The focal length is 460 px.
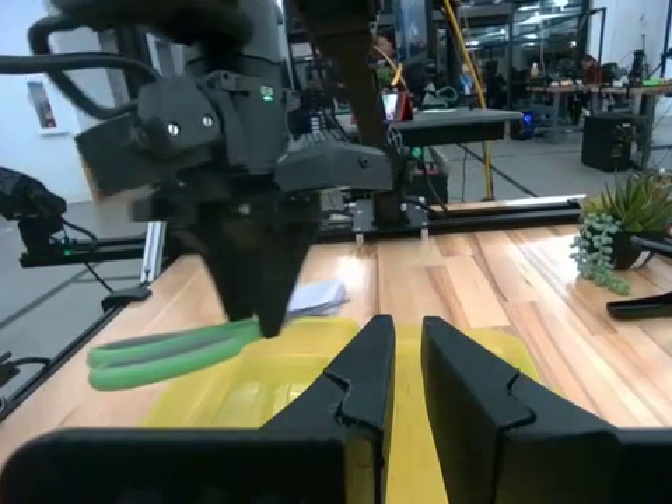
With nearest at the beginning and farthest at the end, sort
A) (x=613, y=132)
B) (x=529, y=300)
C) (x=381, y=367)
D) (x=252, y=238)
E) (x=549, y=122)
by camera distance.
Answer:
(x=381, y=367) < (x=252, y=238) < (x=529, y=300) < (x=613, y=132) < (x=549, y=122)

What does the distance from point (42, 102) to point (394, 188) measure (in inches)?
179.14

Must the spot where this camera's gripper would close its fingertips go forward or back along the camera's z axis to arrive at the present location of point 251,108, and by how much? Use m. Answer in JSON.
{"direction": "forward", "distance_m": 0.151}

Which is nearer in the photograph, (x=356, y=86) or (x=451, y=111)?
(x=356, y=86)

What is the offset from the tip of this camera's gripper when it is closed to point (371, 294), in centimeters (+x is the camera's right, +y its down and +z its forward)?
(2.7, 3.4, 45.6)

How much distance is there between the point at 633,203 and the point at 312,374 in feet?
1.41

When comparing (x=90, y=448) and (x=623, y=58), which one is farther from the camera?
(x=623, y=58)

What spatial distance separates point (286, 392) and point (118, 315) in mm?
303

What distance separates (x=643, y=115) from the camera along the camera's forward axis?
3861 mm

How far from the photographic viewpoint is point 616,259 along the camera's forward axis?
53.6 centimetres

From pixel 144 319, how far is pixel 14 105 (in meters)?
4.67

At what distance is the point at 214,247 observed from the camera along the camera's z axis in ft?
0.87

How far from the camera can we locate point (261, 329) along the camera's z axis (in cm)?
27.7

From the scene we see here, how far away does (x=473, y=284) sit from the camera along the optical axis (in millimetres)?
572

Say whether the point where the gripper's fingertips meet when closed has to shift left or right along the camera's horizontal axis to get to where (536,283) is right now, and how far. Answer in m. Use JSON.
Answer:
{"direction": "right", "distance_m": 0.241}

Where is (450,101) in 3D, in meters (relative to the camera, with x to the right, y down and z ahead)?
(0.386, -0.508, 1.503)

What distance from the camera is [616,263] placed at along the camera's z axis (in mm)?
540

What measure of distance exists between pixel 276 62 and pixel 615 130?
464.0cm

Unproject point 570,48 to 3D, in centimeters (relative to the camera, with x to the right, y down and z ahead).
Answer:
(247.7, -215.2, 458.8)

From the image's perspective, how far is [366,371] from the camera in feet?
0.24

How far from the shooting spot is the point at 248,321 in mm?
273

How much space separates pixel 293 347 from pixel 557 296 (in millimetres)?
324

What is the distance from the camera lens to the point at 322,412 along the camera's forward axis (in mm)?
63

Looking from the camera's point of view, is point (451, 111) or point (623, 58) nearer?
point (451, 111)

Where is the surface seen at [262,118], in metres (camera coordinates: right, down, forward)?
(-0.042, -0.077, 0.264)

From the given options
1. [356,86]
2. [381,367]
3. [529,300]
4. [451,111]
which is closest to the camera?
[381,367]

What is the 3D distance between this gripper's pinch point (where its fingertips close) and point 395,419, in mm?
276
